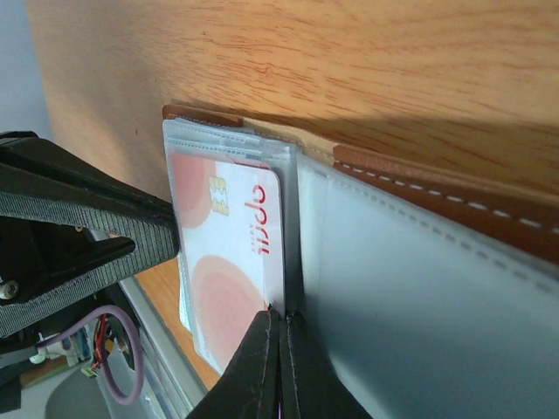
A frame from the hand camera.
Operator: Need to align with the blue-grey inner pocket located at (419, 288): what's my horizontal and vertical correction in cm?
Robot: right by 2.6 centimeters and up by 3.0 centimeters
